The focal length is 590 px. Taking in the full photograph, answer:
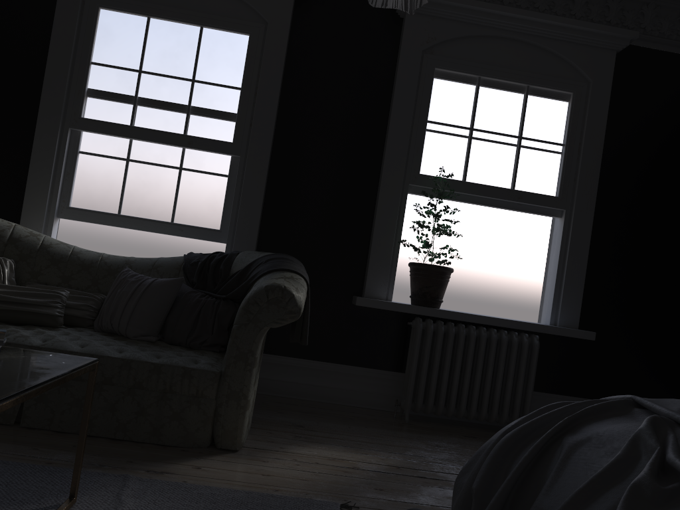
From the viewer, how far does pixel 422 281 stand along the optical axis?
4.72 m

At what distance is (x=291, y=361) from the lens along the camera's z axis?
4889 millimetres

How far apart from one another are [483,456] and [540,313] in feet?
10.6

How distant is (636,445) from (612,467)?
0.10m

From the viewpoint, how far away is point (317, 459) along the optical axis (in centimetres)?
329

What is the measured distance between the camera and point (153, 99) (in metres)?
4.77

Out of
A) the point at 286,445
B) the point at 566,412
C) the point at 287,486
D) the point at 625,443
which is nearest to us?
the point at 625,443

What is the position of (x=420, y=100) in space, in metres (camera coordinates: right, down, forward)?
(0.67, -1.39, 4.92)

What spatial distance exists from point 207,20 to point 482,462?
4037 millimetres

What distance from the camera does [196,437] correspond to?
3.18 m

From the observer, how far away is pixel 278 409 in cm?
439

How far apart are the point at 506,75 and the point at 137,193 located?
127 inches

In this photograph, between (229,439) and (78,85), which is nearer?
(229,439)

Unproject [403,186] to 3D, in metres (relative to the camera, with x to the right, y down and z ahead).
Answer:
(0.53, -0.67, 4.91)

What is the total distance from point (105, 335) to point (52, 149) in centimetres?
180

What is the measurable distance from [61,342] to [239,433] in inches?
43.3

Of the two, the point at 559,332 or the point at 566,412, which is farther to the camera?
the point at 559,332

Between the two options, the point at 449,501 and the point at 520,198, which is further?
the point at 520,198

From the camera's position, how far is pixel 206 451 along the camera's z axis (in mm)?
3143

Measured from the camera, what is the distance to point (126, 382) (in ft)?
10.5

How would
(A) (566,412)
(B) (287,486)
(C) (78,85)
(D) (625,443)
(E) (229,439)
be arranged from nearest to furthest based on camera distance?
(D) (625,443), (A) (566,412), (B) (287,486), (E) (229,439), (C) (78,85)

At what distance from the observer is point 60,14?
467cm

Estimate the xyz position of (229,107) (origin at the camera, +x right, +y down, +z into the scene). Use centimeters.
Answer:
(-91, -130, 482)
